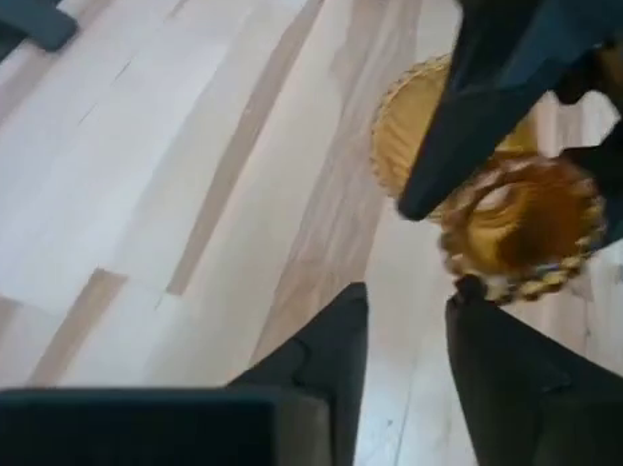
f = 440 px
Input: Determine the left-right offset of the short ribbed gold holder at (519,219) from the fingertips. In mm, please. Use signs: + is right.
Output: 24
